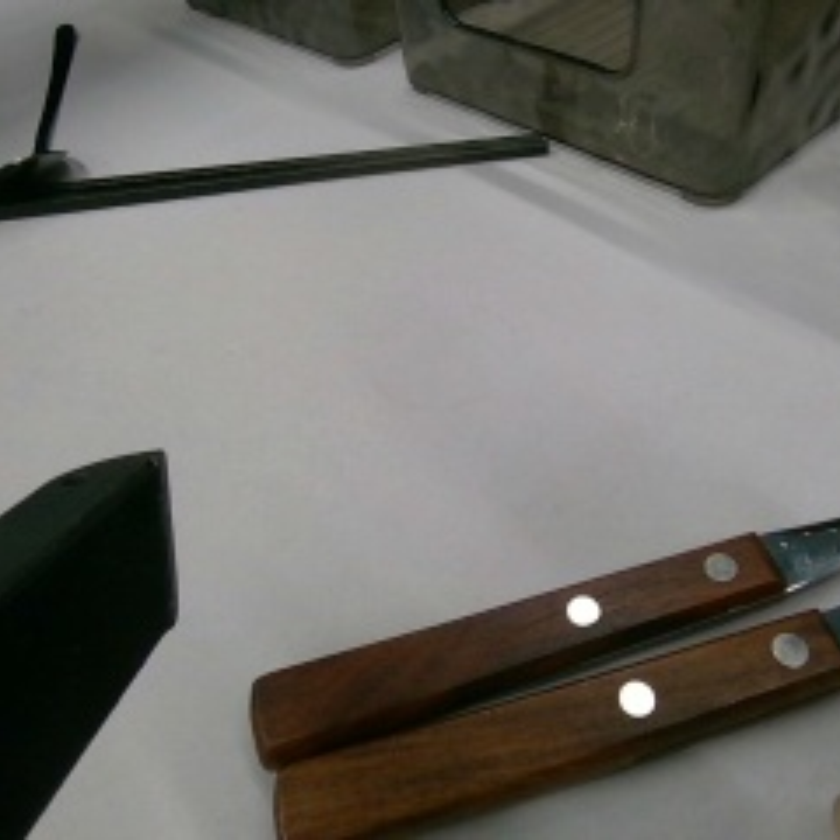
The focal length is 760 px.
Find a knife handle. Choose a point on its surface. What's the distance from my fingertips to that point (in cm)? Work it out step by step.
Where the fingertips would meet: at (517, 464), depth ≈ 11.2 cm
Knife handle: at (372, 691), depth ≈ 12.9 cm
Forward = object depth − fingertip depth = 12.9 − 11.2 = 1.7 cm
Right of the fingertips ≈ -2.3 cm
Down from the fingertips ≈ 4.0 cm
Straight-line distance = √(forward² + right² + down²) = √(1.7² + (-2.3)² + 4.0²) = 4.9 cm
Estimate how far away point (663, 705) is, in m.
0.123
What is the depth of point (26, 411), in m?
0.205
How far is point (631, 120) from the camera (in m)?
0.227
